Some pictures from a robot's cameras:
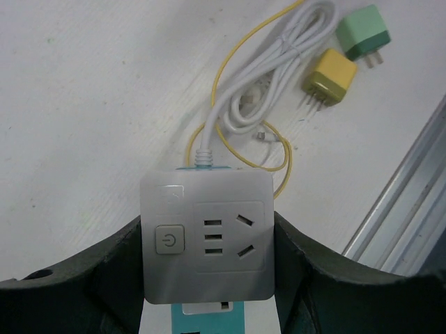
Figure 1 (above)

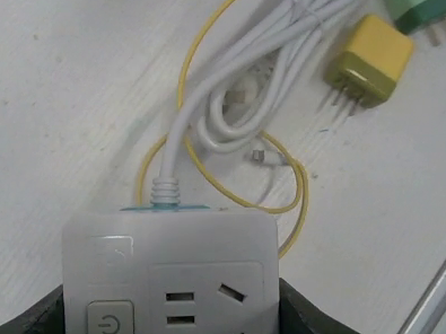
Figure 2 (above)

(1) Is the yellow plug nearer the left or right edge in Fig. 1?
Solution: right
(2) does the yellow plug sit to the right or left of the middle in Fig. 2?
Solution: right
